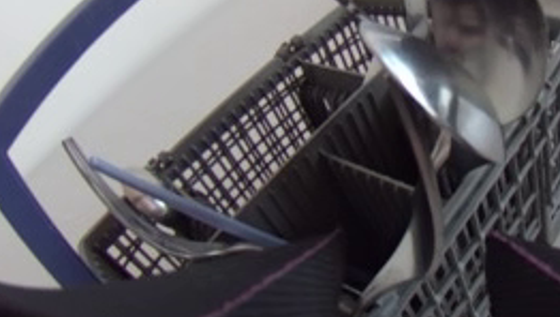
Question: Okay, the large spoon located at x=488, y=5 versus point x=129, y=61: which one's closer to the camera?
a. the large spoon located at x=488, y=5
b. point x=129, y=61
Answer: a

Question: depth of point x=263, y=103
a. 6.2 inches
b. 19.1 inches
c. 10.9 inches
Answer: c

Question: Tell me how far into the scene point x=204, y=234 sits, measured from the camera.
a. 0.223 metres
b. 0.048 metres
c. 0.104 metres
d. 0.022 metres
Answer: a

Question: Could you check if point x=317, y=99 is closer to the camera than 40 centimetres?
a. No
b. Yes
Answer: b

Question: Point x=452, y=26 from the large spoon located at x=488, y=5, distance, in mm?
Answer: 13 millimetres

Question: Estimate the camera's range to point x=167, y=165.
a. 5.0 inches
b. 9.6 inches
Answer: b

